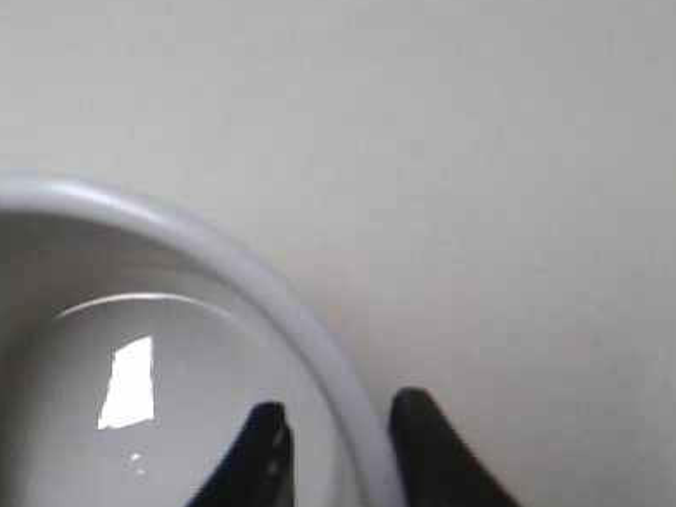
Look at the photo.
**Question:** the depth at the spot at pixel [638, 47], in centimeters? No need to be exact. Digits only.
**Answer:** 21

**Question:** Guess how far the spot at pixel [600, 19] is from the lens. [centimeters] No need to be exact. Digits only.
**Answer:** 21

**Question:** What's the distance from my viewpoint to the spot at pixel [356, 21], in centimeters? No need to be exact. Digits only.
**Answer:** 21

